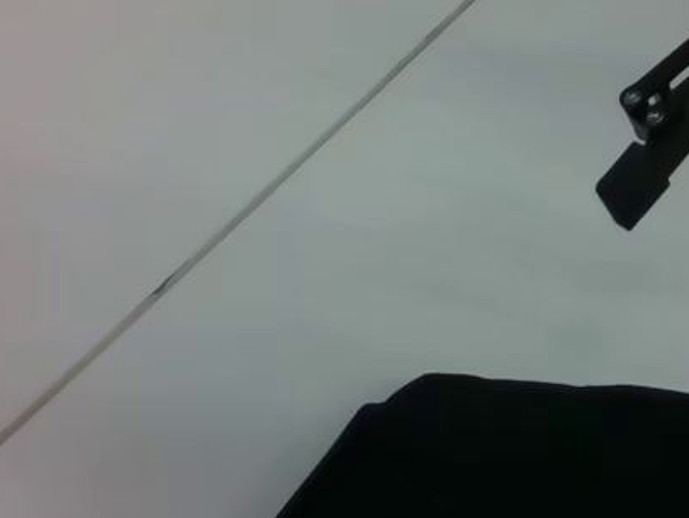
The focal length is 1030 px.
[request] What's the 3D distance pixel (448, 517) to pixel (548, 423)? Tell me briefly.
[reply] 52 millimeters
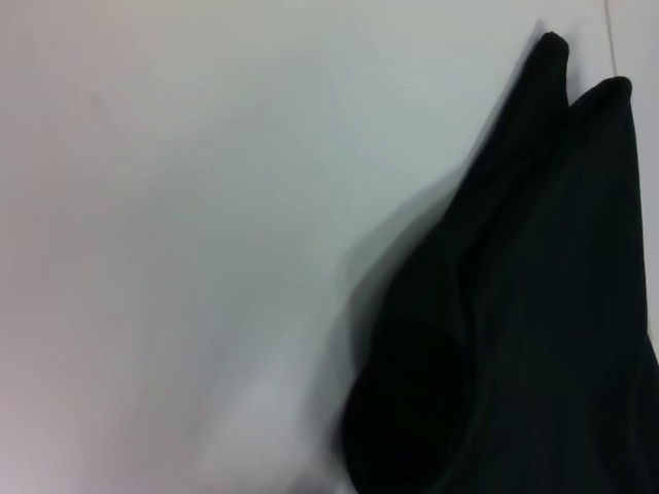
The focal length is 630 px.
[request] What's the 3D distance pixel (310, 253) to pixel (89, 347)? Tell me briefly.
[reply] 62 millimeters
